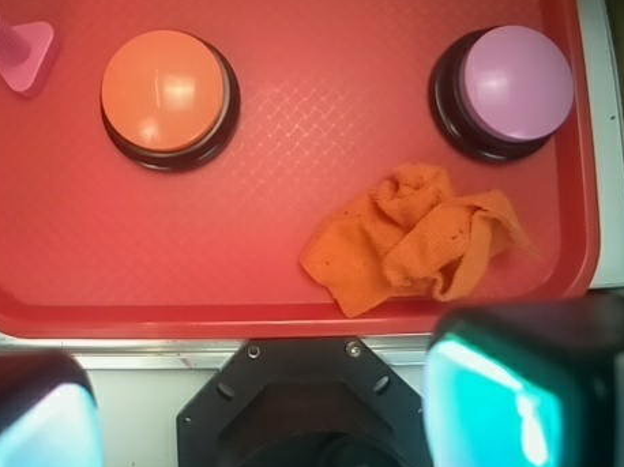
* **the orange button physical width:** 80 millimeters
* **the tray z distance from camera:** 276 millimeters
